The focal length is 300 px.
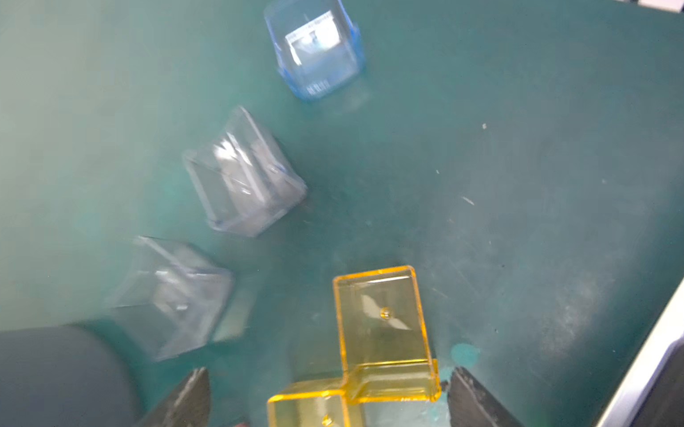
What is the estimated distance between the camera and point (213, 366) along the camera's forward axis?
20.1 cm

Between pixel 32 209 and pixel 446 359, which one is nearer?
pixel 446 359

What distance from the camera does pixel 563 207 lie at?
0.564 feet

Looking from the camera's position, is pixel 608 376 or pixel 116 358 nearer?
pixel 608 376

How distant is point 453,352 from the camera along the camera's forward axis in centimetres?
17.2

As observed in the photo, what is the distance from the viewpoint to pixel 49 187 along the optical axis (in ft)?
0.866

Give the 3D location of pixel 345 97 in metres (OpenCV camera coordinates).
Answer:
(0.002, -0.075, 0.210)

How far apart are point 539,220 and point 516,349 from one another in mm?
67

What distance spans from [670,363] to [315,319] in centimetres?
17.5

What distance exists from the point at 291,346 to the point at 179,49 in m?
0.248

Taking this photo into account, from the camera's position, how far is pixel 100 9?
0.287 metres

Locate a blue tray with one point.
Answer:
(314,40)

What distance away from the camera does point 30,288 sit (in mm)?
249

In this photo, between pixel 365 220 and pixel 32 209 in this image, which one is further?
pixel 32 209

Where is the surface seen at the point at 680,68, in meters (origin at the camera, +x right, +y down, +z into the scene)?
(0.182, -0.073, 0.172)

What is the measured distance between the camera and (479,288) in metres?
0.174

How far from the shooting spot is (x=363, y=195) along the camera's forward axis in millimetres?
196

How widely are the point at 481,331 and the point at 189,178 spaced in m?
0.224
